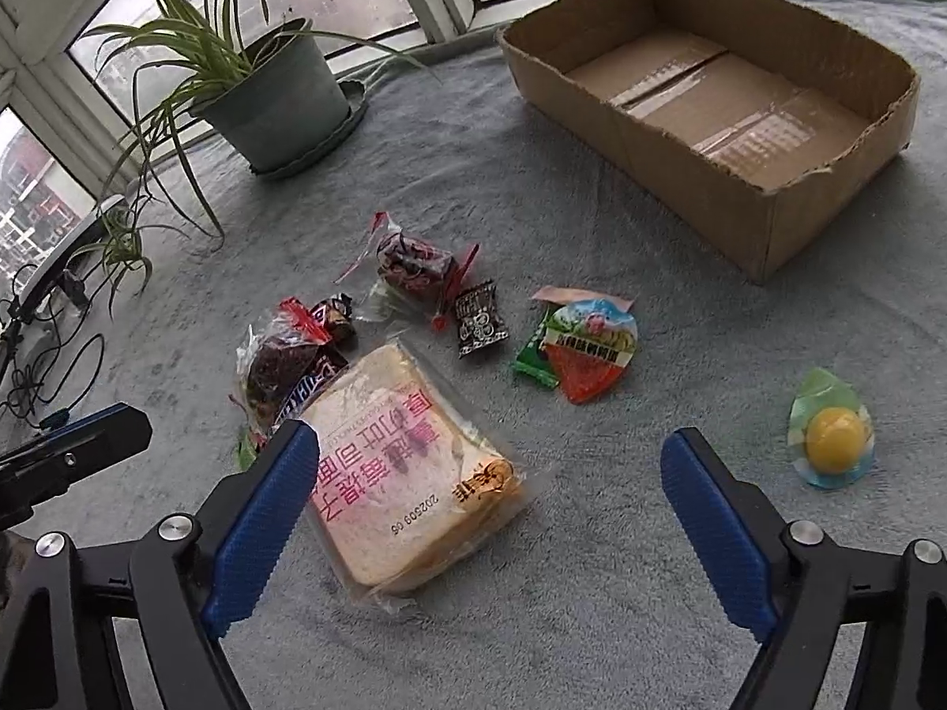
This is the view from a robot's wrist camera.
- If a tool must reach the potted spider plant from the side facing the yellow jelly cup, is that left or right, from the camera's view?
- right
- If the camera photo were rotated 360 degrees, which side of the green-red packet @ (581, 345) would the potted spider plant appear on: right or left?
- left
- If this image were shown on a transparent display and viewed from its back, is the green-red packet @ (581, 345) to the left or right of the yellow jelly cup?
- right
